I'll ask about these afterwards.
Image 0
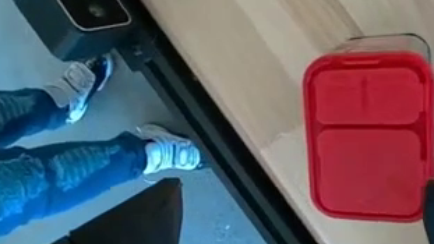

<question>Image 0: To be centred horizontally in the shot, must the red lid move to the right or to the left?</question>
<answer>left</answer>
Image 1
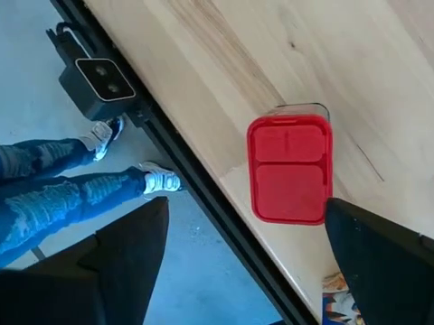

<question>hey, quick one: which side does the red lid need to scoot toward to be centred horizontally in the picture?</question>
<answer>left</answer>
